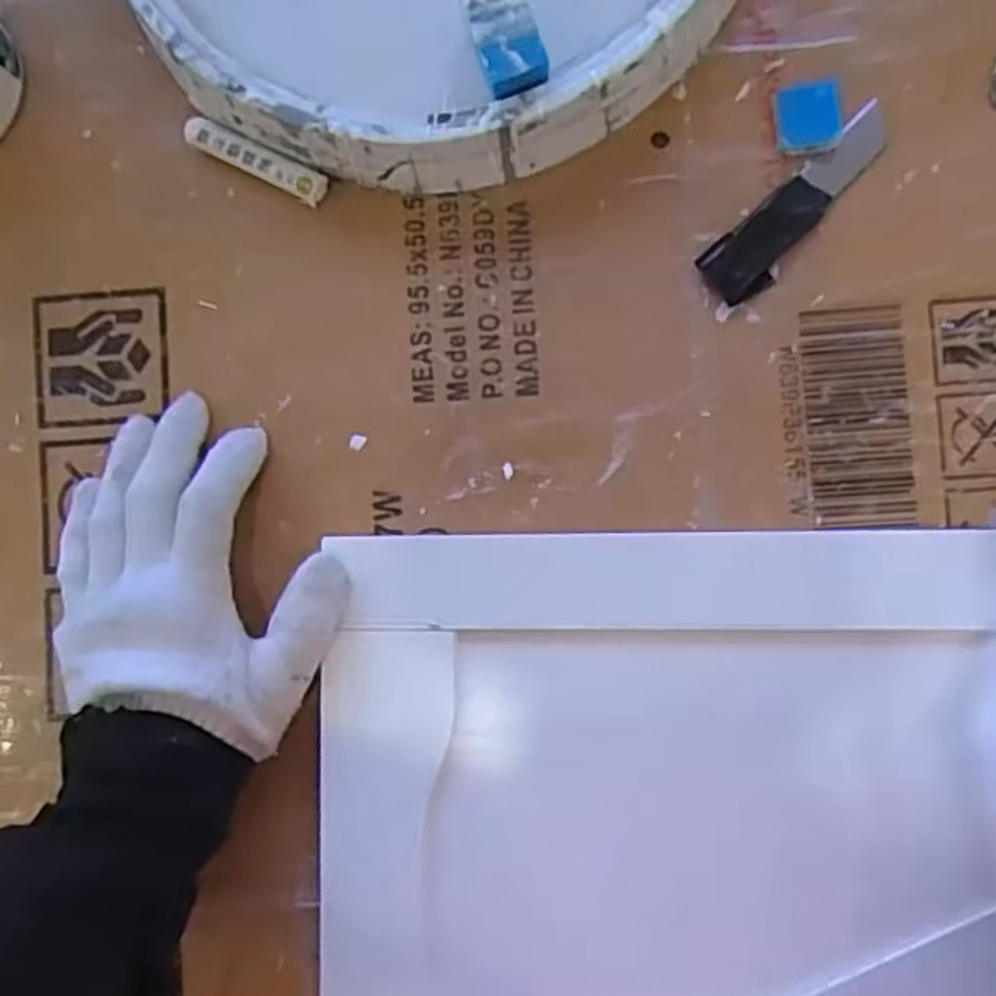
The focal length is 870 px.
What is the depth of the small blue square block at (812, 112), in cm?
36.8
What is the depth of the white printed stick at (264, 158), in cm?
38.6
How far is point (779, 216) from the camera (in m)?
0.366
